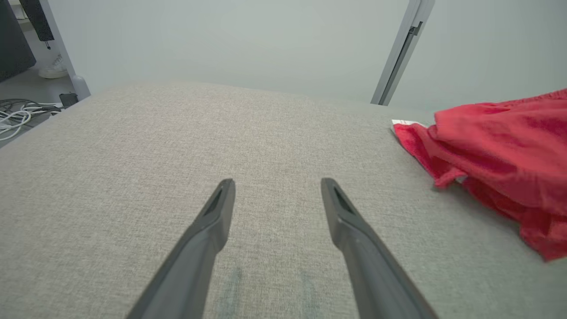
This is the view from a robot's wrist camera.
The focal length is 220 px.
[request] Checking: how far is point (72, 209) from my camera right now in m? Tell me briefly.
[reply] Close to 0.169 meters.
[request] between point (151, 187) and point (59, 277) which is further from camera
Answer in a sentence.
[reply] I think point (151, 187).
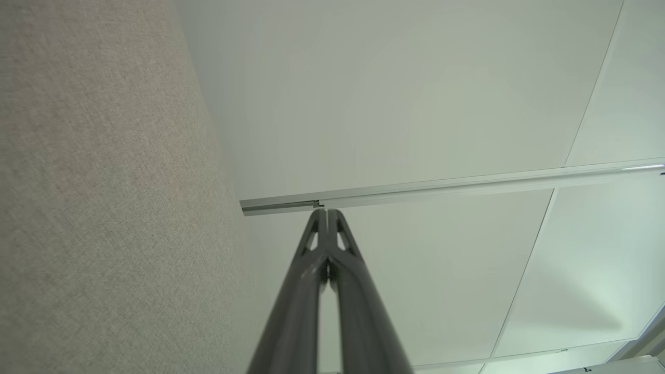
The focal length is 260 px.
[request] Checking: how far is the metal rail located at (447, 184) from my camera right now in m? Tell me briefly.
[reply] Close to 0.601 meters.
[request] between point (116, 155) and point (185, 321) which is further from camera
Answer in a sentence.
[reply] I think point (185, 321).
